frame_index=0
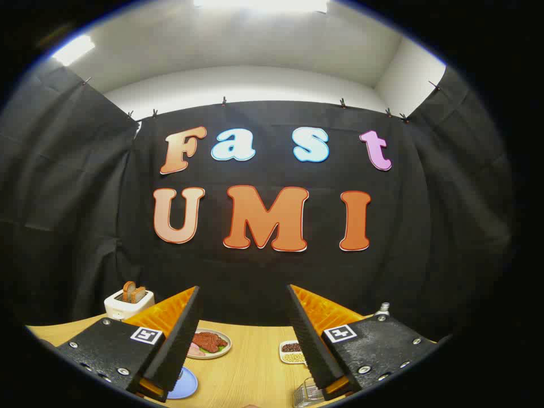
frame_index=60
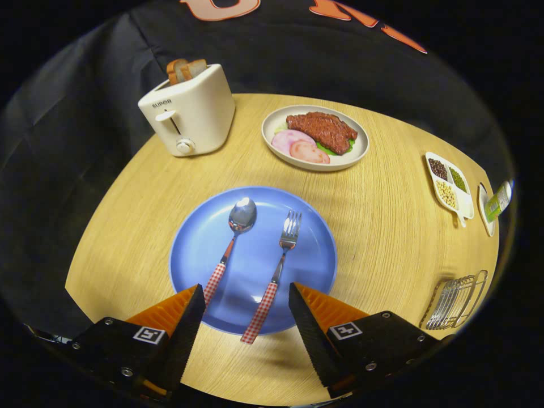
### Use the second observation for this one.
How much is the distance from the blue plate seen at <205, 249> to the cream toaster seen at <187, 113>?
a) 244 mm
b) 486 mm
a) 244 mm

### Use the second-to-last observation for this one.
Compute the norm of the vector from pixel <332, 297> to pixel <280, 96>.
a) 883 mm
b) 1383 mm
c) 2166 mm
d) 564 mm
b) 1383 mm

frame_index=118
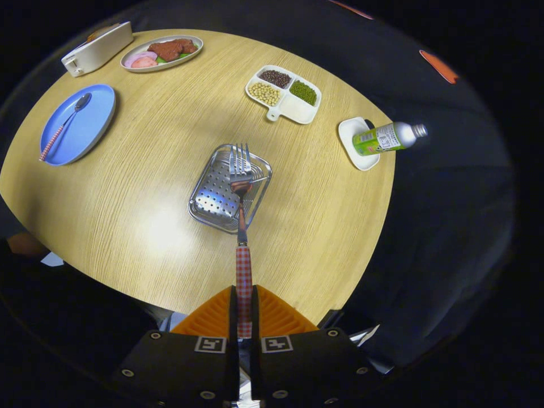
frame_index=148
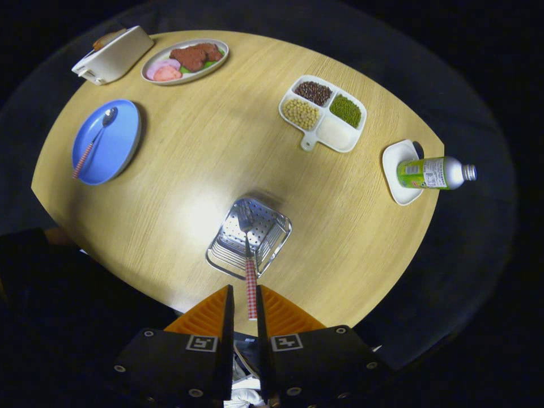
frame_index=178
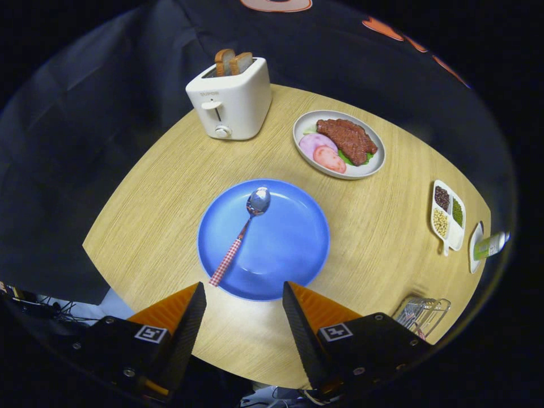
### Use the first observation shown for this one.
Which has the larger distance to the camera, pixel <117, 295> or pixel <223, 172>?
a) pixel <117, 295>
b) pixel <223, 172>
b) pixel <223, 172>

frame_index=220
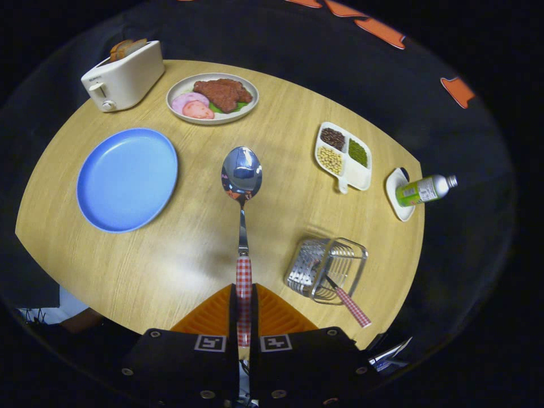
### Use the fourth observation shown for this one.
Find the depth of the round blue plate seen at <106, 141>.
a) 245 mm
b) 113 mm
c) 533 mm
a) 245 mm

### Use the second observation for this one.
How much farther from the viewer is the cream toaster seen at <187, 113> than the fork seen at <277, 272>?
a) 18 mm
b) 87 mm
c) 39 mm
c) 39 mm

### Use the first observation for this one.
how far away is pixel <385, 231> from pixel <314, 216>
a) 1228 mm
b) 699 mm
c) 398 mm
c) 398 mm

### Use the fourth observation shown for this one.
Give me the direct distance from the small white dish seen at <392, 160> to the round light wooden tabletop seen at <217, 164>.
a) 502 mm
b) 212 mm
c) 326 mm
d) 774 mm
c) 326 mm

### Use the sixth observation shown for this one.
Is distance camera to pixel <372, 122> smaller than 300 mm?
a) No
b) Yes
a) No

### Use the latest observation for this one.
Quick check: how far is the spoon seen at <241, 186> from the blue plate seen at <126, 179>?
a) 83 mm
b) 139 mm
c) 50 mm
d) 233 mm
d) 233 mm

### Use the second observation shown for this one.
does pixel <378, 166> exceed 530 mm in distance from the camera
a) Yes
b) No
b) No

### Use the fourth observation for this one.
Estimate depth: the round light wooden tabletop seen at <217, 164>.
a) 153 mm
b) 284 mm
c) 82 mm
b) 284 mm

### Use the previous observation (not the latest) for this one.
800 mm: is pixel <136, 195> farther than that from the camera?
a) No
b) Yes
a) No

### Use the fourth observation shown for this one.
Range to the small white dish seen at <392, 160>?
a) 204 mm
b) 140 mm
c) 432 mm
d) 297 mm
d) 297 mm

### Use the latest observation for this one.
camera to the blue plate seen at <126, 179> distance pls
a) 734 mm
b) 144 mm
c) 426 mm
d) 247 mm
d) 247 mm

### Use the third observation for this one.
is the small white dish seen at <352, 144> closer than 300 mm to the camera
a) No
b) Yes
a) No

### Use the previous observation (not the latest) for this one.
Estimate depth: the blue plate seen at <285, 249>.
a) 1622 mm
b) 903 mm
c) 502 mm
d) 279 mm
d) 279 mm

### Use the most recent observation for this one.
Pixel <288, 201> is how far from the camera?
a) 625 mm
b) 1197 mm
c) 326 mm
c) 326 mm

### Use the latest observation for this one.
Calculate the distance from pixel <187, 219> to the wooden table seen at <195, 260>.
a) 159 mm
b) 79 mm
b) 79 mm

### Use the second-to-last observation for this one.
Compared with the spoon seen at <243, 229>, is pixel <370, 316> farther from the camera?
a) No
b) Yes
a) No

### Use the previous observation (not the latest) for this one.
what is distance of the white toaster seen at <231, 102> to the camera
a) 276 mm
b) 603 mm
a) 276 mm

